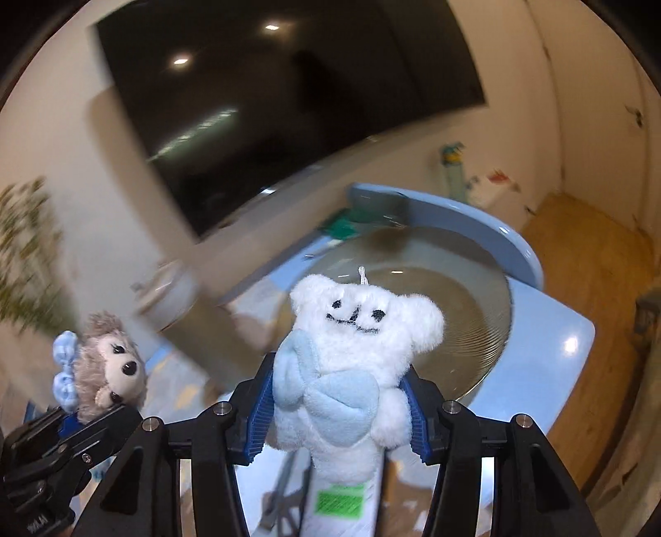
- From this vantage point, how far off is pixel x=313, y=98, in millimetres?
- 361 mm
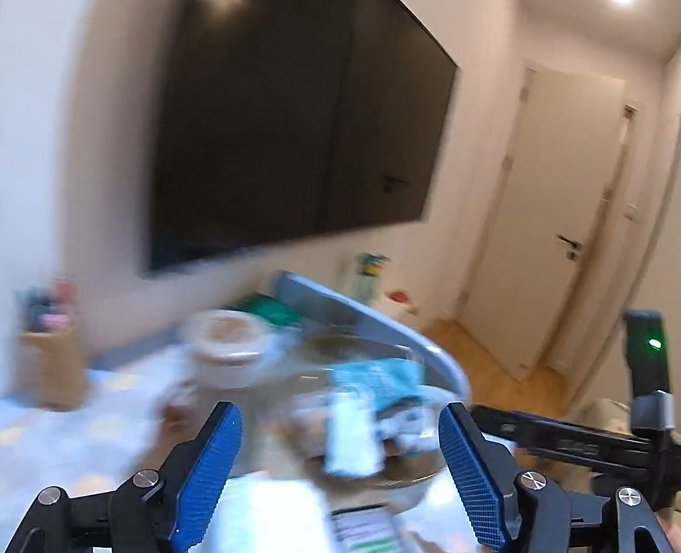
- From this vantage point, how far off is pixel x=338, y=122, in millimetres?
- 629 mm
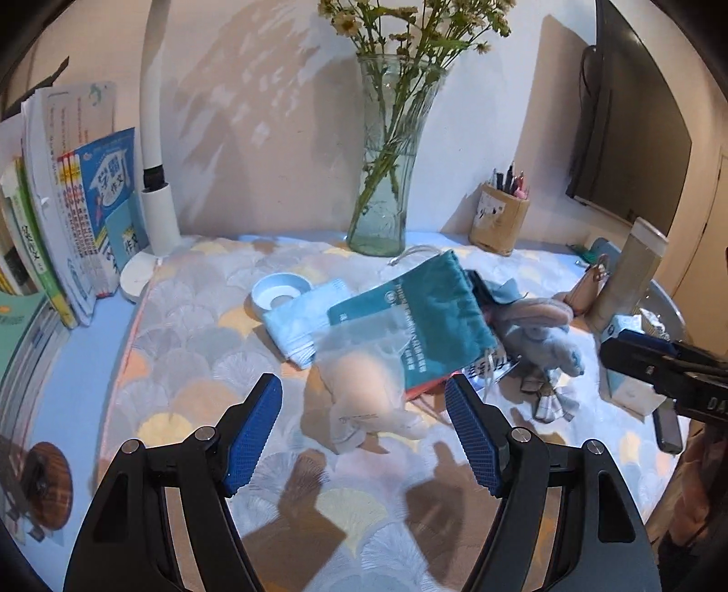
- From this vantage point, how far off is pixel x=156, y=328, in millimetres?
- 236 mm
